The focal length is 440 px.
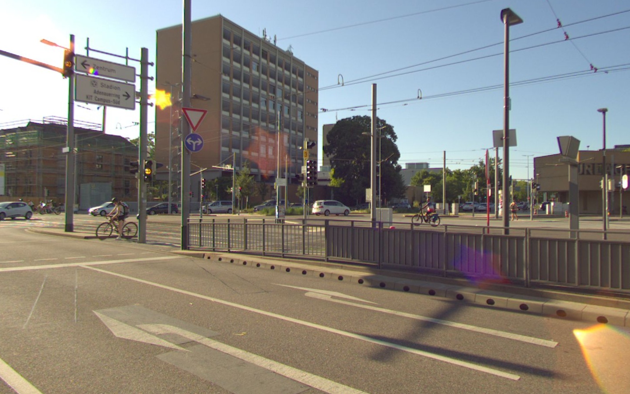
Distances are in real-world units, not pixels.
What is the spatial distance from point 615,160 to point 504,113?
5604 cm

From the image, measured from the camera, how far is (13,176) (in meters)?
72.9

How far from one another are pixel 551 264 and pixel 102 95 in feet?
46.4

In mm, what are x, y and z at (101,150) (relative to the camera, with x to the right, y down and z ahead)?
(-37752, -7932, 77274)

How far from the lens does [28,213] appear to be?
3783 centimetres

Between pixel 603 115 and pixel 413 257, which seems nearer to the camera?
pixel 413 257

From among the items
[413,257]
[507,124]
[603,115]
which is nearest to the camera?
[507,124]

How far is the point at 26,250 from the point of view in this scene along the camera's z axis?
12.7 metres

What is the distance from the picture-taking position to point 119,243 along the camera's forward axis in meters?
15.8

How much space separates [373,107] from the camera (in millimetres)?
21742

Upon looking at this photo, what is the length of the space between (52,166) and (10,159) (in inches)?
261

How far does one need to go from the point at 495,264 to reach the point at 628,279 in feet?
6.04

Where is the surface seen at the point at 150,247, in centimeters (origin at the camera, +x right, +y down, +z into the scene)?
(-544, 162, 1455)

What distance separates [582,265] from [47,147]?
259 feet

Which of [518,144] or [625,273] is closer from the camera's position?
[625,273]

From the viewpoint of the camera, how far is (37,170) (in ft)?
225

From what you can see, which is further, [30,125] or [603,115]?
[30,125]

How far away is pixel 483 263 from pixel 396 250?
5.82 ft

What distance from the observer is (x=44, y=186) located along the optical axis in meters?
68.3

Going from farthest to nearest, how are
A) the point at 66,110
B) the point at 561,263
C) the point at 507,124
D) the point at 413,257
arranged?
1. the point at 66,110
2. the point at 413,257
3. the point at 507,124
4. the point at 561,263

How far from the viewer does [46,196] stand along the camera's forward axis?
5900 centimetres

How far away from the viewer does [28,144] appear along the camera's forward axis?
69812mm

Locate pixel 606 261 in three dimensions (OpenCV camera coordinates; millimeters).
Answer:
(4305, 922, 6486)
